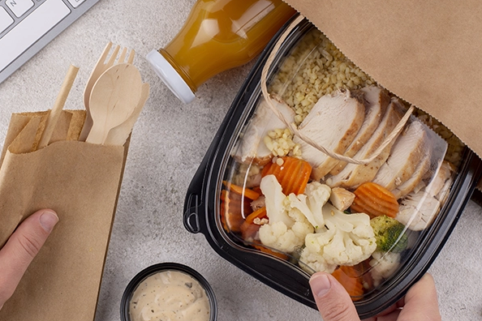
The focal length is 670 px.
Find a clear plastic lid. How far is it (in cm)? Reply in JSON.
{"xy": [335, 171], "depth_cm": 43.3}
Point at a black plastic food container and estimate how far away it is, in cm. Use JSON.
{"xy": [288, 269], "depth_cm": 44.4}
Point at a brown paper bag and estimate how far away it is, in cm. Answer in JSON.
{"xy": [57, 271], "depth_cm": 47.7}
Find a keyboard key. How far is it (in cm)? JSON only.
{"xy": [15, 42], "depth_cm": 49.6}
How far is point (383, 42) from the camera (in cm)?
40.5
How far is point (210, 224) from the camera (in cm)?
44.7
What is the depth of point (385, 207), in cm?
42.9
